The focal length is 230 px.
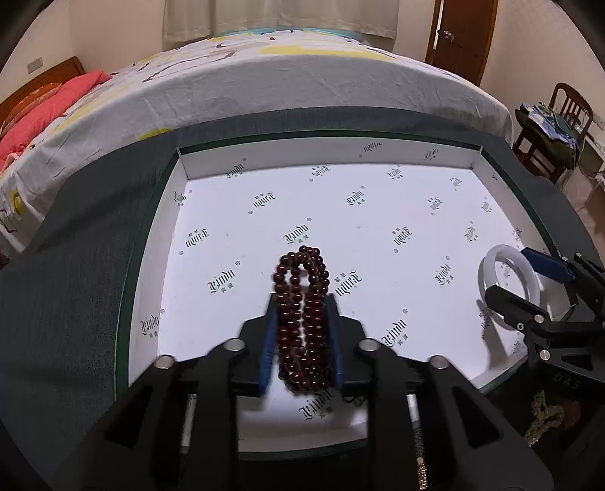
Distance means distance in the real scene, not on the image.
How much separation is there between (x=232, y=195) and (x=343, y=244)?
0.095 meters

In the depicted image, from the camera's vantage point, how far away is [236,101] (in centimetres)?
30.3

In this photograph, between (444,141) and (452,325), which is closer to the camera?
(452,325)

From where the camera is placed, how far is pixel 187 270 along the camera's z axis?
139 mm

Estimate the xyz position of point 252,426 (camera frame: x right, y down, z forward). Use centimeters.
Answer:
(-2.5, 9.1, 8.8)

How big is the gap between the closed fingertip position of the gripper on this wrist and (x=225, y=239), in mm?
69

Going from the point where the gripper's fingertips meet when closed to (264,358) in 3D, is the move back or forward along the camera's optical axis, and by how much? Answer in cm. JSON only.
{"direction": "back", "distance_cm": 5.4}

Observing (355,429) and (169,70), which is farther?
(169,70)

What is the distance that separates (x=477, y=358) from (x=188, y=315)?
0.183 metres

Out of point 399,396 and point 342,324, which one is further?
point 342,324

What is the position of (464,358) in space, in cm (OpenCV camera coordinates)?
(10.1, 7.1, 10.6)

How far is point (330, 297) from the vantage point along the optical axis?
0.380 ft

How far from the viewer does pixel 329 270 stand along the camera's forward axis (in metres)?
0.142

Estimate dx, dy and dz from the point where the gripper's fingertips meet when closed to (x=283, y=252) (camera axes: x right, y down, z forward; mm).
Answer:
(-12, -29, 19)

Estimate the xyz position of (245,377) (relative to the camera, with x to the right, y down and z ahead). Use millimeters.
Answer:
(-19, 43, 65)

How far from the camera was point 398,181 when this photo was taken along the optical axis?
19.5 cm

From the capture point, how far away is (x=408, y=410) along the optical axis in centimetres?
4.7

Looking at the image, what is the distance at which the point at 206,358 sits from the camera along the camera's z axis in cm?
6.9

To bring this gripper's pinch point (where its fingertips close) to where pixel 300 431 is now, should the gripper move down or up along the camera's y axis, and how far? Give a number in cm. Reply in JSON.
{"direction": "down", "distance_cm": 5.7}

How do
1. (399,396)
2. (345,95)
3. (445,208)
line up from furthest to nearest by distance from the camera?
(345,95) → (445,208) → (399,396)

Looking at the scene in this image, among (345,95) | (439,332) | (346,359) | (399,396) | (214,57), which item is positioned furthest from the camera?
(214,57)

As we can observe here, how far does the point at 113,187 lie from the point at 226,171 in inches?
6.49

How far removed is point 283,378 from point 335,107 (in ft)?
1.178

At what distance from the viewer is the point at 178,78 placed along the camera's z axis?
0.265m

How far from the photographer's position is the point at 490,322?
11.8 cm

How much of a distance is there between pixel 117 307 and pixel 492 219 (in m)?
0.330
